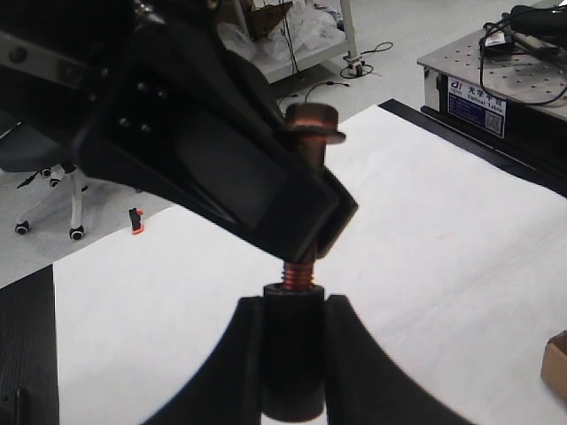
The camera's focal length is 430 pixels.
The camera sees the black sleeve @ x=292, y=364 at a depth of 10.5 centimetres.
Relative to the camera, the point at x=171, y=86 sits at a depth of 11.6 centimetres.
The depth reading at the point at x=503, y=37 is 69.7 centimetres.
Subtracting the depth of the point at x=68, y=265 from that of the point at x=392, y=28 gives 223.5 centimetres.
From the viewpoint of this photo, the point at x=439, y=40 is 256.7 centimetres away.
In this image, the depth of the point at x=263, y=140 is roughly 11.5 centimetres.
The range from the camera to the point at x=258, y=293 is 50.7 centimetres.
